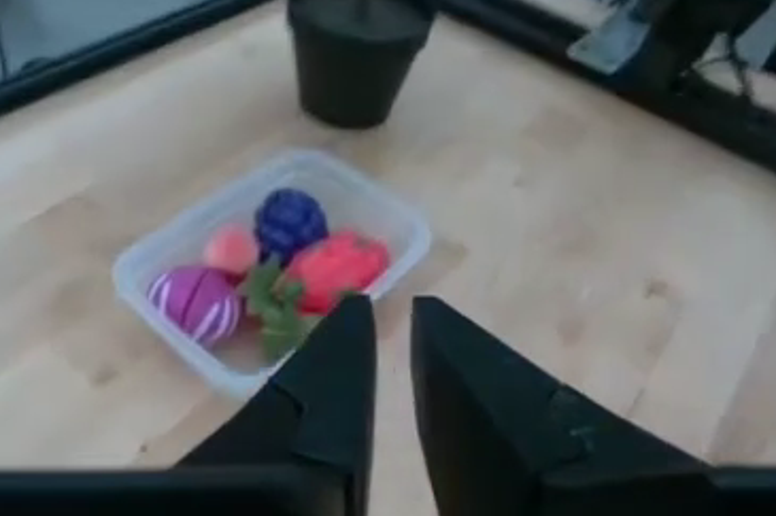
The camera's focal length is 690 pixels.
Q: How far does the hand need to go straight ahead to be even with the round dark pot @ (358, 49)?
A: Close to 17.0 inches.
